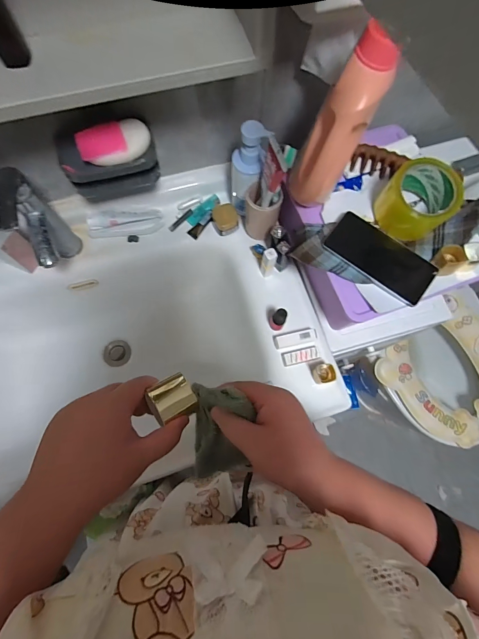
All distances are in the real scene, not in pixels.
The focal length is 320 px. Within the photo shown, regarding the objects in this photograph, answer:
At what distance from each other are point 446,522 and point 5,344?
74.0 cm

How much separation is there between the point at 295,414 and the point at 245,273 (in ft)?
1.272

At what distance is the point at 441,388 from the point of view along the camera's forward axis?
3.621 feet

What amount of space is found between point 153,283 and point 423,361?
0.990 metres

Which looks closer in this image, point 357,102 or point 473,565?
point 473,565

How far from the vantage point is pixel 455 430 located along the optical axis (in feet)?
2.911

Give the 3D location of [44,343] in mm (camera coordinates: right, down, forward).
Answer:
(-410, 49, 676)

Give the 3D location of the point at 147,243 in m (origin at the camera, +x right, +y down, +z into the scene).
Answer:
(-0.176, -0.146, 0.621)

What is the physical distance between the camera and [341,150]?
0.395 meters

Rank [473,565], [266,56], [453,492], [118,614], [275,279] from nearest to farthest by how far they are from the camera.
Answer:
[118,614] < [473,565] < [266,56] < [275,279] < [453,492]

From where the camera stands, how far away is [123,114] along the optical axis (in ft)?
1.418

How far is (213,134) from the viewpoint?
1.878 feet

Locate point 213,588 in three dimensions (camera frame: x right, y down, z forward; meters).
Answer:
(-0.014, 0.143, 0.171)

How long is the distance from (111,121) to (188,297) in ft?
1.063

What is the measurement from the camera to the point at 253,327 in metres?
0.612

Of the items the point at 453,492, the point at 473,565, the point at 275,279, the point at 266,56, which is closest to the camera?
the point at 473,565

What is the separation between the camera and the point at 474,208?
495mm

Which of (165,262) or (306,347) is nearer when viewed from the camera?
(306,347)

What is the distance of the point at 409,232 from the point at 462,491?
1272mm

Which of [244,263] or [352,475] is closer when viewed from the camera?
[352,475]

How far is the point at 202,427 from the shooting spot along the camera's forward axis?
30.5 cm

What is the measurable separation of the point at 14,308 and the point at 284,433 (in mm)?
625

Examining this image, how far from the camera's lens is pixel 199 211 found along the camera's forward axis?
2.053 ft
